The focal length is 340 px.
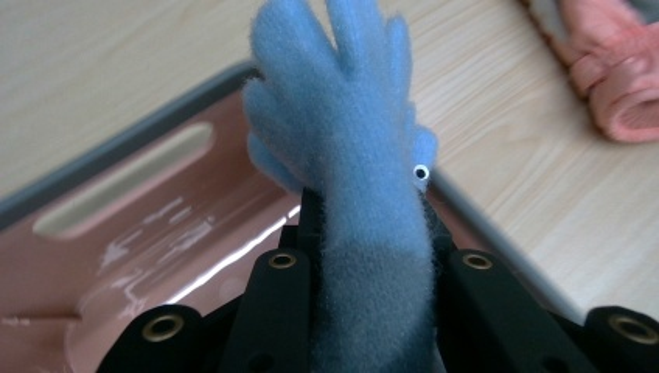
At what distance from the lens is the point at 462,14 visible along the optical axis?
0.918 ft

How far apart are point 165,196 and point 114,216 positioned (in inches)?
0.96

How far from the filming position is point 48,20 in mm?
263

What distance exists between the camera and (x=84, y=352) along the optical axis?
18.3 cm

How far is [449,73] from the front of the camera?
0.257 meters

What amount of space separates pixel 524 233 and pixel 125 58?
1.019 feet

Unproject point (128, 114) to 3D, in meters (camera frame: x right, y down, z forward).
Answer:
(-0.143, -0.052, 0.239)

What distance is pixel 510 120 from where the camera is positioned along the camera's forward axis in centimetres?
24.4

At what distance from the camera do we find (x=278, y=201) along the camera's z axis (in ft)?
0.705

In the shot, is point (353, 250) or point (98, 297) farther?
point (98, 297)

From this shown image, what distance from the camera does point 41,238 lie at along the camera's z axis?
5.42 inches

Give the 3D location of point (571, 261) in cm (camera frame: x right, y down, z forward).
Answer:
(15.1, 4.7, 21.0)

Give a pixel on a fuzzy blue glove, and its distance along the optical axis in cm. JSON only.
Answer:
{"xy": [353, 146], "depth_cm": 8.2}

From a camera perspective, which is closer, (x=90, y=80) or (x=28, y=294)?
(x=28, y=294)

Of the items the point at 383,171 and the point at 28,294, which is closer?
the point at 383,171

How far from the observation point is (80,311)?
188 millimetres

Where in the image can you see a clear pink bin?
[132,233]

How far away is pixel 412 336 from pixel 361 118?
51 millimetres

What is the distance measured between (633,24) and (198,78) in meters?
0.306
